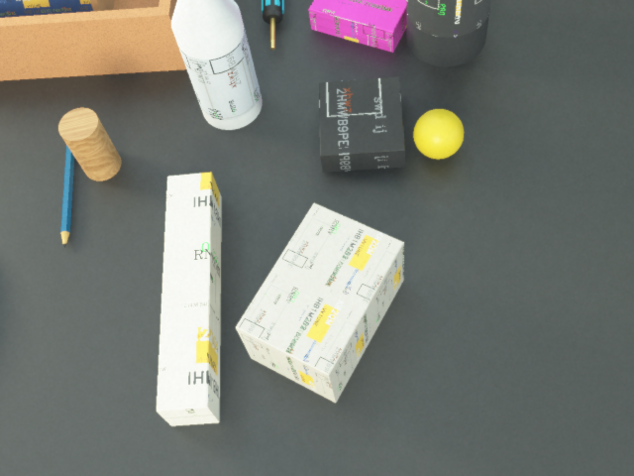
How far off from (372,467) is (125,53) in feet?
1.472

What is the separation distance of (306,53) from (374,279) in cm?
29.2

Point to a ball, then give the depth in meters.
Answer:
(438, 134), 0.660 meters

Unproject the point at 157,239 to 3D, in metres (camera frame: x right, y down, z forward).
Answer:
(-0.140, 0.001, 0.683)

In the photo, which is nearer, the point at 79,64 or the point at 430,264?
the point at 430,264

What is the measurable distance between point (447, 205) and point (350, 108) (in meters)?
0.122

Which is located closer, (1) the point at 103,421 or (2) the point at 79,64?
(1) the point at 103,421

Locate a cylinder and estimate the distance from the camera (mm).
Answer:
[89,144], 670 mm

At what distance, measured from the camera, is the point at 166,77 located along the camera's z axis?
2.521 ft

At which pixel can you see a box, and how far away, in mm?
(190, 302), 603 mm

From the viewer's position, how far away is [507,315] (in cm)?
62.0

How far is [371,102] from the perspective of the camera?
2.283 ft

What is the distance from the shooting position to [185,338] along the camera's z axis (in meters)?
0.589

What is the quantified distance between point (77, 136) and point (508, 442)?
42.6 cm

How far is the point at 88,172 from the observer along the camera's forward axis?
0.707 metres

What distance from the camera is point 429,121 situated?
66.4 cm

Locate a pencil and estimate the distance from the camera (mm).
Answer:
[67, 196], 703 mm

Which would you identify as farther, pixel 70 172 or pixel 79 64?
pixel 79 64

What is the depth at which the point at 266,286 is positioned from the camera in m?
0.576

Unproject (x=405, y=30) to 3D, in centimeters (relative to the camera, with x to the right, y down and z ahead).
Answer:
(8.6, -20.3, 76.7)

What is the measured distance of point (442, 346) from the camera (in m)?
0.613
